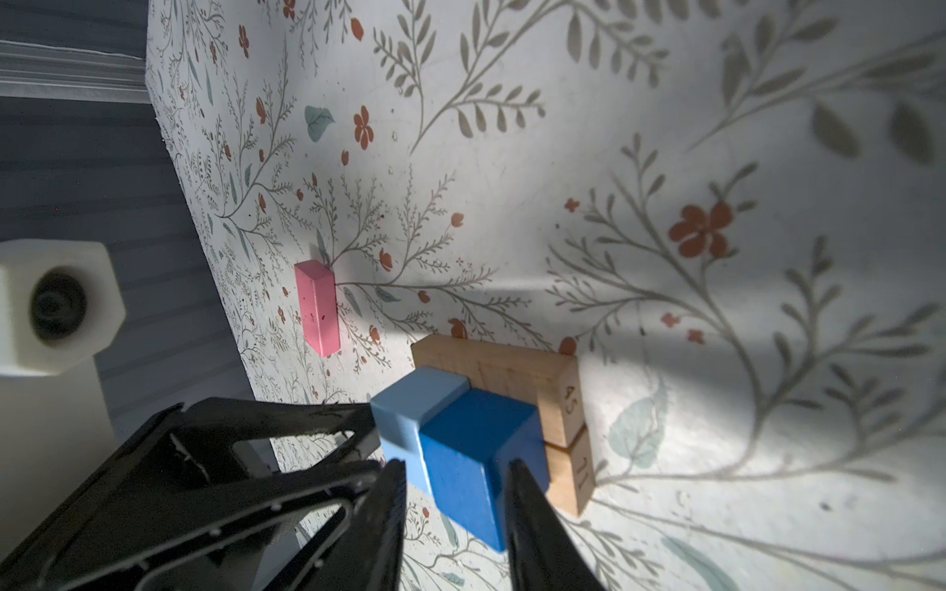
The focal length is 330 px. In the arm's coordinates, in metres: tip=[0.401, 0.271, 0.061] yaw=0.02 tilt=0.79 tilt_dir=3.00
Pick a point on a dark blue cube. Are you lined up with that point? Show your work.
Dark blue cube: pixel (476, 440)
Where the gripper would land, going straight down: (463, 467)
Gap right in the picture ~ -0.001 m
Gap up in the picture ~ 0.004 m
Picture right, in the arm's axes = (cos(yaw), sin(yaw)) = (cos(0.02), sin(0.02)) = (1.000, 0.020)
Picture up, in the arm's axes = (-sin(yaw), cos(yaw)) = (-0.020, 1.000)
Move = gap right * picture right + gap up * picture up = -0.001 * (1.000, 0.020) + 0.004 * (-0.020, 1.000) = (-0.001, 0.004) m
Target = tip + move = (0.401, 0.271) + (-0.001, 0.004) = (0.400, 0.275) m
Length of the move = sqrt((-0.001)**2 + 0.004**2) = 0.004 m
Lined up (within 0.02 m)? 0.004 < 0.02, so yes
